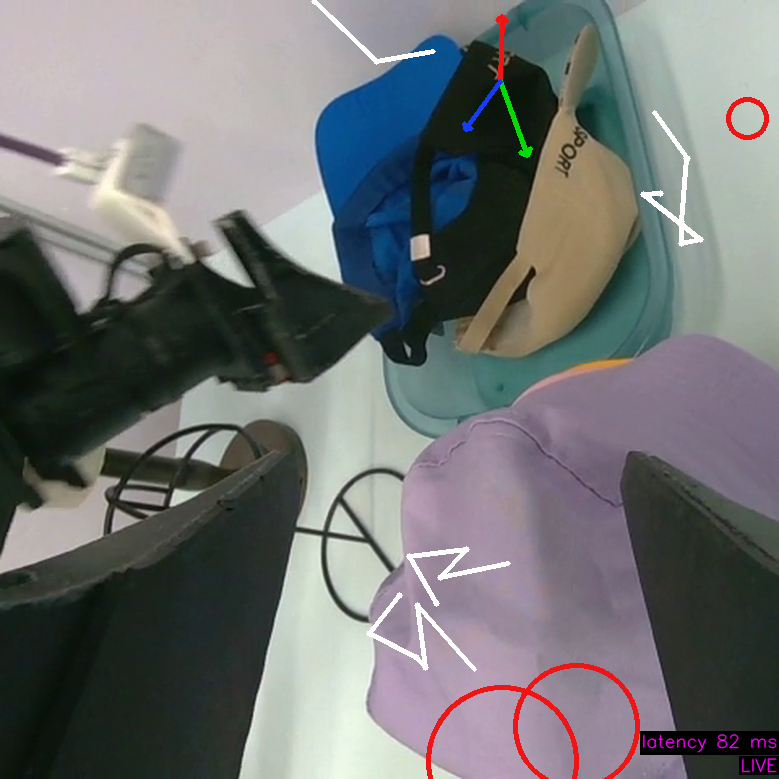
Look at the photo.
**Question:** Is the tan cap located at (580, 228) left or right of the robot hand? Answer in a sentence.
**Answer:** Compared with the jaws, the tan cap located at (580, 228) is off to the right.

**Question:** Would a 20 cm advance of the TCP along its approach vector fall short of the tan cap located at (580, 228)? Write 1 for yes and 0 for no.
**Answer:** 1

